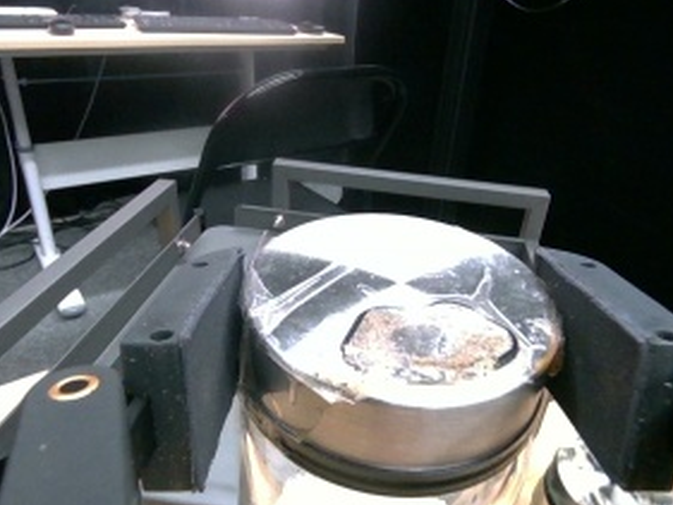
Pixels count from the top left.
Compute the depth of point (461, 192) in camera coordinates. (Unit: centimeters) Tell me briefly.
From the lens, point (461, 192) is about 38.2 centimeters away.

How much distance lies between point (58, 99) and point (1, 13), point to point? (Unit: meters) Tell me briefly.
As the crow flies, point (58, 99) to point (1, 13) is 0.385 meters.

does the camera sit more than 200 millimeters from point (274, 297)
No.

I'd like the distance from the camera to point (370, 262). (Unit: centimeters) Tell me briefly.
Seen from the camera, point (370, 262) lies at a depth of 9.3 centimeters.

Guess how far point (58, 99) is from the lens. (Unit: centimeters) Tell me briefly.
The camera sees point (58, 99) at a depth of 196.1 centimeters.

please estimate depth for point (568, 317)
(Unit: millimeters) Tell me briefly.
In this image, the depth of point (568, 317) is roughly 87 millimeters.

